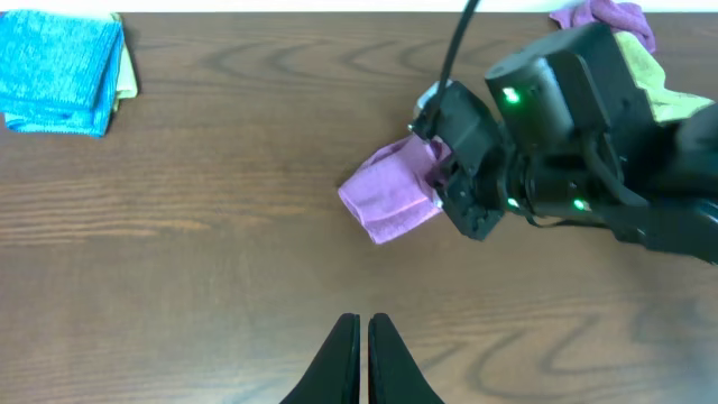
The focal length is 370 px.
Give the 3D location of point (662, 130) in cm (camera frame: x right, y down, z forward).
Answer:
(17.2, -4.1, 20.6)

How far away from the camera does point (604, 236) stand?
0.523m

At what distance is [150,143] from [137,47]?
160mm

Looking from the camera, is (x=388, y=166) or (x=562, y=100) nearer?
(x=562, y=100)

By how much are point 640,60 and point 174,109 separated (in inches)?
28.39

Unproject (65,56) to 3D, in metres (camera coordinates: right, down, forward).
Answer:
(-0.346, -0.171, 0.422)

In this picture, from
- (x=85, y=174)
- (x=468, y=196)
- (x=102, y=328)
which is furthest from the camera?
(x=85, y=174)

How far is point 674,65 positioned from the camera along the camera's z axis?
26.85 inches

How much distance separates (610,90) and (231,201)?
0.400 meters

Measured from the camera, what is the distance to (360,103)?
0.539 meters

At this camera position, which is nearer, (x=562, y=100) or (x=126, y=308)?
(x=562, y=100)

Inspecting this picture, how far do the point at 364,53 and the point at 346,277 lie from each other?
0.353m

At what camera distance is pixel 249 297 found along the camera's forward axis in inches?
16.52

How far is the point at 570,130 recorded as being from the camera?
0.688 feet

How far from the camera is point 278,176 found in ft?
1.569

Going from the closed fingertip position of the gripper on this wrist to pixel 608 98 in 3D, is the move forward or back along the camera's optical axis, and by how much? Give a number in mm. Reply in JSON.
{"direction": "forward", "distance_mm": 103}

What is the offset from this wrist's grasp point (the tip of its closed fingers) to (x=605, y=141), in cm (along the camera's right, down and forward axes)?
(13.5, -6.7, 10.4)

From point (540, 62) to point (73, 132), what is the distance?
530 millimetres

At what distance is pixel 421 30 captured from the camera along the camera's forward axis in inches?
24.01

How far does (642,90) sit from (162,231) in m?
0.469

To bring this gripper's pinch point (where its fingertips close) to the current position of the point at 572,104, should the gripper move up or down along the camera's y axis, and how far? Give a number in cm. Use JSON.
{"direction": "up", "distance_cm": 8.8}

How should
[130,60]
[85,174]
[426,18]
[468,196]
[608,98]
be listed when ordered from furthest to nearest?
[426,18], [130,60], [85,174], [468,196], [608,98]

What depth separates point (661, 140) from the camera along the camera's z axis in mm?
200

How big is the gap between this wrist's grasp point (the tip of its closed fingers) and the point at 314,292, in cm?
35.0

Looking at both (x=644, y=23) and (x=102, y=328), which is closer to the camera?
(x=102, y=328)

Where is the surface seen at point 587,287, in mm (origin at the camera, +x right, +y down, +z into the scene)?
(306, 115, 491)

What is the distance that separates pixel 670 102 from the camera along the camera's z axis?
0.596 meters
